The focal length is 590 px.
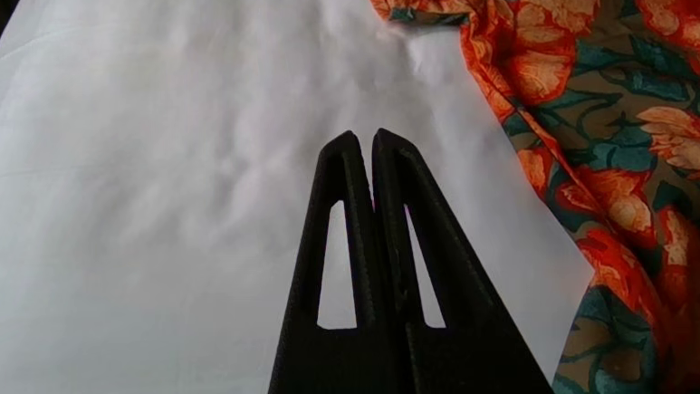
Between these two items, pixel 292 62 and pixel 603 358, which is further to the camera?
pixel 292 62

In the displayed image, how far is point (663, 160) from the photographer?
346 millimetres

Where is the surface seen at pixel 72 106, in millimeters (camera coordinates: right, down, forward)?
(-183, -59, 375)

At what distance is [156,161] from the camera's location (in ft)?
1.138

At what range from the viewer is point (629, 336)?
0.865 feet

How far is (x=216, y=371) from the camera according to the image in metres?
0.265

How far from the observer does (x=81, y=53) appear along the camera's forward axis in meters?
0.417

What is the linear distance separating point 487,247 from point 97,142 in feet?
0.784

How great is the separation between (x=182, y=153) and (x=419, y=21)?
0.219 metres

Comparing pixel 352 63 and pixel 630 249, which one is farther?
pixel 352 63

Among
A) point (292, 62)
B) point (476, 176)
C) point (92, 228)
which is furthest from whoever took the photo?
point (292, 62)

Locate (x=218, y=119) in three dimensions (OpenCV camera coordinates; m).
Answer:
(-0.086, -0.050, 0.378)

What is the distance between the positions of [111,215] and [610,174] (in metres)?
0.286

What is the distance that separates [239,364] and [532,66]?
29.4 cm

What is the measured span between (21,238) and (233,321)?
4.88 inches

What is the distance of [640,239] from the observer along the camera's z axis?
0.315 metres

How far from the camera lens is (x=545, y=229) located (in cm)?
33.4

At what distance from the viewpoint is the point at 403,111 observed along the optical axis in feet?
1.312

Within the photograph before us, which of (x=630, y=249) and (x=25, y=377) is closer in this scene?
(x=25, y=377)

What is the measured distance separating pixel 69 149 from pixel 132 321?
13.1 cm

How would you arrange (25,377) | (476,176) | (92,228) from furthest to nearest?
(476,176), (92,228), (25,377)

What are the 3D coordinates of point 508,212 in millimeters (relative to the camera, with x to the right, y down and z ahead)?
(89, 9, 342)

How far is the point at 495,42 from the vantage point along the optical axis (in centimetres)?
43.8
